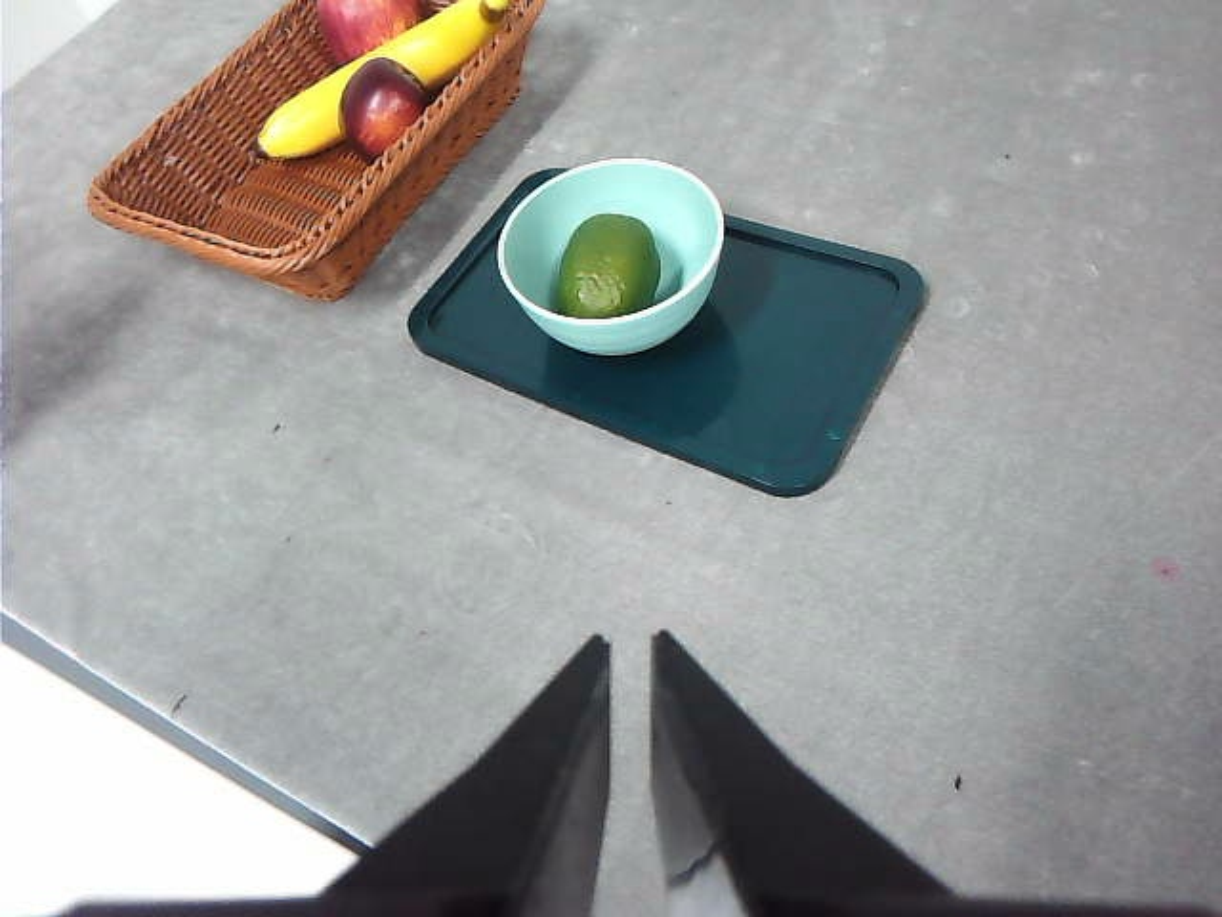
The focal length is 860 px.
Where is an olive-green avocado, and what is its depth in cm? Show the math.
Position in the image: (608, 264)
Edges: (560, 266), (659, 266)
Size in pixels = 659 − 560 = 99 px
Actual size ≈ 5.3 cm
Distance = focal length × actual size / size in pixels = 860 × 5.3 / 99 = 46.0 cm
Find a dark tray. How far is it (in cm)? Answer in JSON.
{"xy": [802, 365], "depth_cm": 45.4}
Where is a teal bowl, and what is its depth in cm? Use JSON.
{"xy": [697, 237], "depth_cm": 46.0}
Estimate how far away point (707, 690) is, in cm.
10.3
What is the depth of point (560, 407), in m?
0.466
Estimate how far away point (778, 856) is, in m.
0.070
